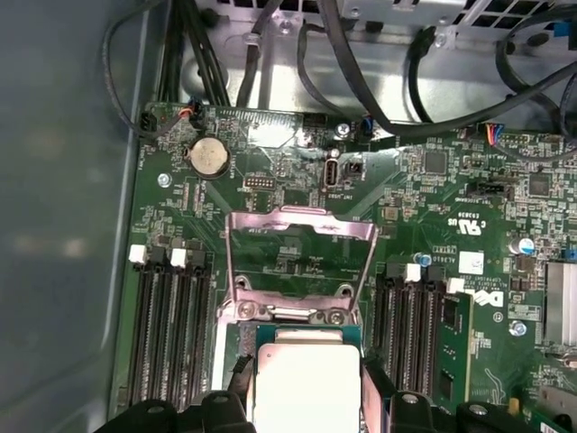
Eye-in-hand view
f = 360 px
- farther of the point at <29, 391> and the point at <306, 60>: the point at <306, 60>
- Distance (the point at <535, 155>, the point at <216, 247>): 18 cm
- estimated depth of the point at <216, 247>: 19 cm
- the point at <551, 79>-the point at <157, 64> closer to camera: the point at <551, 79>
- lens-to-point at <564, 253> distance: 19 cm
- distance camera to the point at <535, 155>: 20 cm
